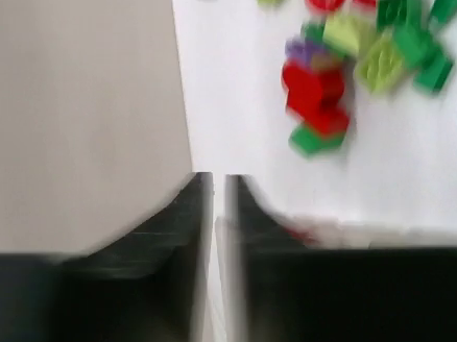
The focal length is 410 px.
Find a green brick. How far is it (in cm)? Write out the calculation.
Location: (305, 140)
Edges: (290, 136), (336, 148)
Size in the image = √((336 − 290)² + (148 − 136)²) = 48 px
Real size ≈ 5.0 cm
Depth = focal length × real size / size in the image = 410 × 5.0 / 48 = 42.7 cm
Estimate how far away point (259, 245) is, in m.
0.08
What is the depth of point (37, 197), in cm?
54.3
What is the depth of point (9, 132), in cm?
53.2
